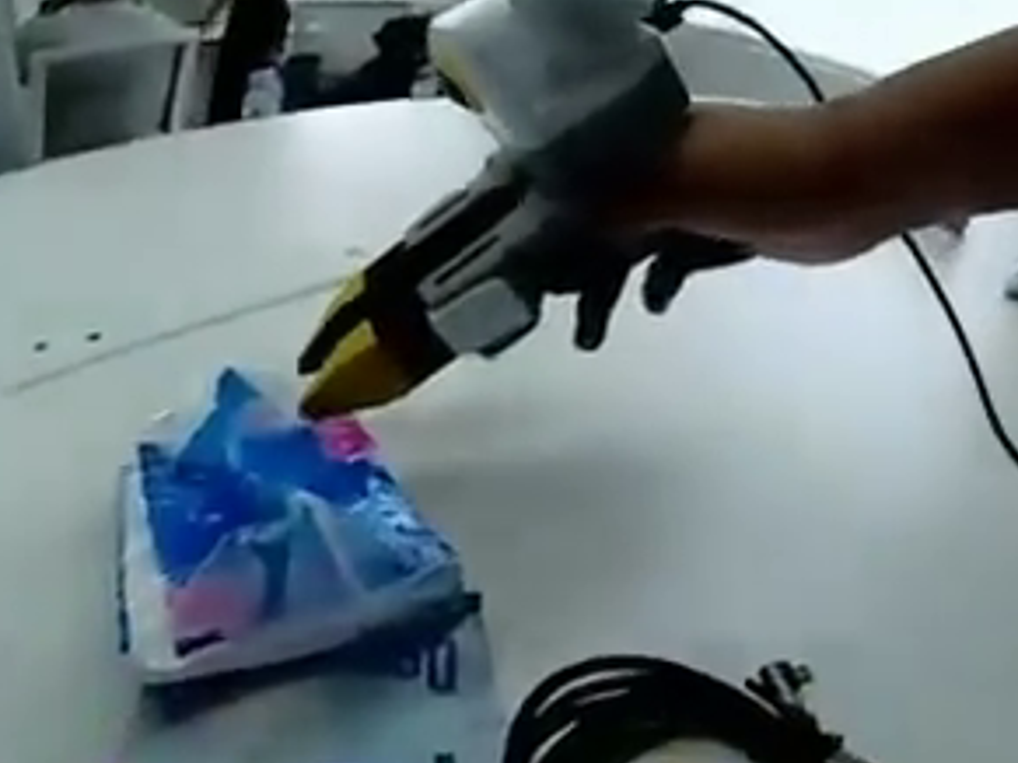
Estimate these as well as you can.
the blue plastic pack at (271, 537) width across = 0.100 metres
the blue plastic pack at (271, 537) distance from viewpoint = 0.192 metres
